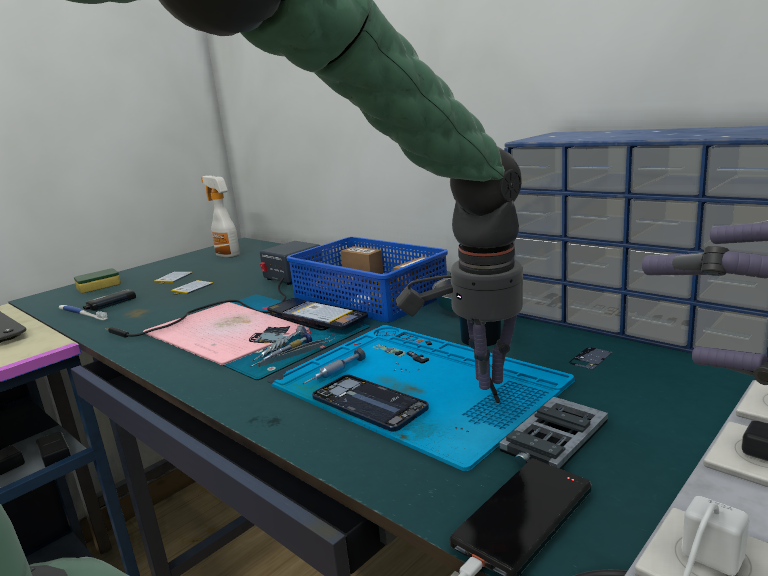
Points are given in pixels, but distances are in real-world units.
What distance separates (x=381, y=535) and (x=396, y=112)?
43.1 cm

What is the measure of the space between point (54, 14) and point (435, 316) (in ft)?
4.002

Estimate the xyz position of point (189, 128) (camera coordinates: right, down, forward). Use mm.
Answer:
(-578, -474, 1737)

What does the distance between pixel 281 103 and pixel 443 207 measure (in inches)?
23.32

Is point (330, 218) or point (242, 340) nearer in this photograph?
point (242, 340)

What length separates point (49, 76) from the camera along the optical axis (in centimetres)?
145.2

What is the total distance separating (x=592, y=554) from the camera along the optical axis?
0.503 meters

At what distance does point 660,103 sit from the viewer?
3.083ft

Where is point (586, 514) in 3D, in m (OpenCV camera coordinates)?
(0.190, 0.213, 0.549)

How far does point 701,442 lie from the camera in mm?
638

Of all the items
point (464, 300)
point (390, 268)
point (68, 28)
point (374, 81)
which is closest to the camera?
point (374, 81)

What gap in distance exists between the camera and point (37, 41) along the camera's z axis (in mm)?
1422

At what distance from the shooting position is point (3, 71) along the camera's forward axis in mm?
1382

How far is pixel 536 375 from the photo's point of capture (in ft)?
2.650

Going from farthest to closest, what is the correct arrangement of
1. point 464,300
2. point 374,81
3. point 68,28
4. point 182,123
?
1. point 182,123
2. point 68,28
3. point 464,300
4. point 374,81

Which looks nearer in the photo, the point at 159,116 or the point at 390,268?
the point at 390,268

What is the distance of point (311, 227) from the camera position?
165.3 cm

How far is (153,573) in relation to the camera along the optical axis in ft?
4.314

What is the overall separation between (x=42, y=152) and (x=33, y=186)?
0.290 feet

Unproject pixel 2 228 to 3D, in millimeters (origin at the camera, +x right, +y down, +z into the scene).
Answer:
(-933, -146, 1429)

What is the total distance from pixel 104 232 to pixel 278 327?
0.820 meters

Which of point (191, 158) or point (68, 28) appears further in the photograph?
point (191, 158)

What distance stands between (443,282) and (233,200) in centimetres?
99.8
